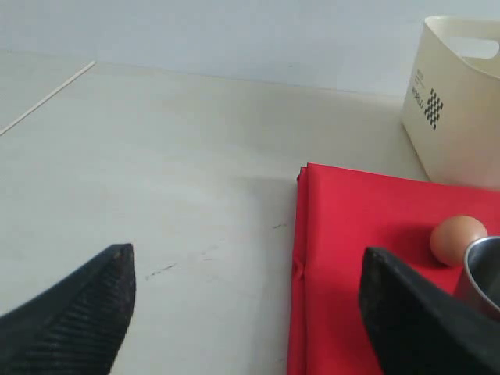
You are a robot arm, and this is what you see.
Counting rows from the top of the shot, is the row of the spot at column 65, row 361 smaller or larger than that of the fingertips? larger
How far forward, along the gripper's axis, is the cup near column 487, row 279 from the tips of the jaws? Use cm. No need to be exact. 12
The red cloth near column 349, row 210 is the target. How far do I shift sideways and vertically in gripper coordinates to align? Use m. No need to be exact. 0.09 to the right; 0.09 down
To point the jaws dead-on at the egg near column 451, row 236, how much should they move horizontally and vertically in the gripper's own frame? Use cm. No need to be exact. 17 to the right; 9 down
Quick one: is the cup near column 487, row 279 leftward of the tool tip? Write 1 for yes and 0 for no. 0
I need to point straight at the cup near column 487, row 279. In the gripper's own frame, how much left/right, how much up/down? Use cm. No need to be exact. 16 to the right; 9 down
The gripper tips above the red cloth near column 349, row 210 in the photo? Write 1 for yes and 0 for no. 0
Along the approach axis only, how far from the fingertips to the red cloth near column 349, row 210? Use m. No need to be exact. 0.23
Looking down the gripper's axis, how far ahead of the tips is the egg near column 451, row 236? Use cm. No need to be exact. 18
